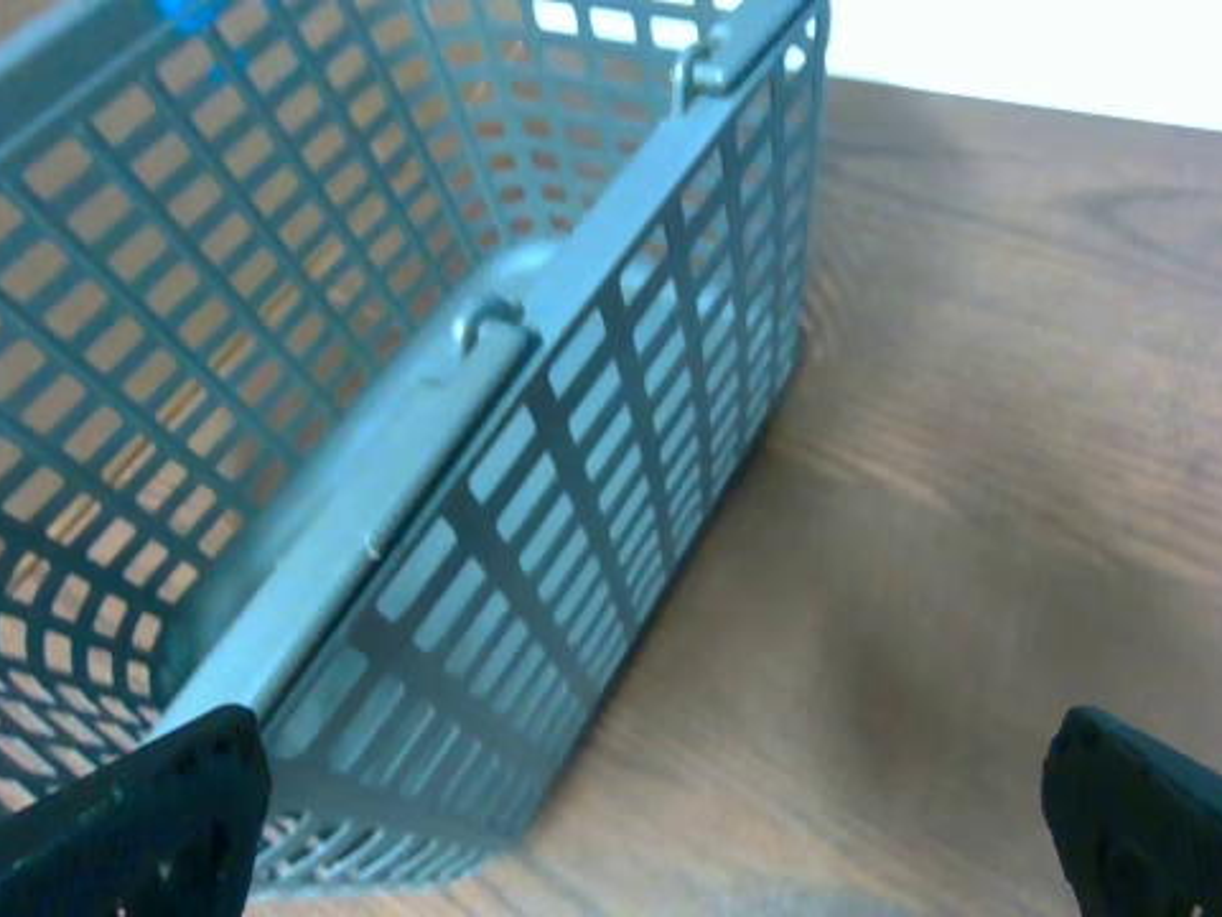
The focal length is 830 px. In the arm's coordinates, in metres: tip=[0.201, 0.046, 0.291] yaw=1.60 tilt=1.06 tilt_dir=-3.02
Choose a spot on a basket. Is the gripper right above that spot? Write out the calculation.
Basket: at (319, 271)
Where the gripper would land: below the image
Error right in the image: about -0.215 m
Error up in the image: about 0.313 m
Image right, in the arm's axes = (cos(yaw), sin(yaw)) = (cos(1.60), sin(1.60)) = (-0.029, 1.000)
Image up, in the arm's axes = (-sin(yaw), cos(yaw)) = (-1.000, -0.029)
Move = error right * image right + error up * image up = -0.215 * (-0.029, 1.000) + 0.313 * (-1.000, -0.029) = (-0.307, -0.224) m
Goal = tip + move = (0.201, 0.046) + (-0.307, -0.224) = (-0.106, -0.178) m
Length of the move = sqrt((-0.307)^2 + (-0.224)^2) = 0.380 m
Lined up (within 0.02 m)? 0.380 >= 0.02, so no
